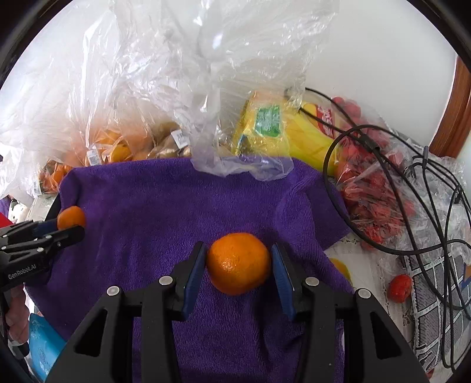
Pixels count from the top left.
gripper opening for the large orange near (238, 259): 40 millimeters
more remote of the purple towel near (147, 211) and the large orange near (238, 259): The purple towel
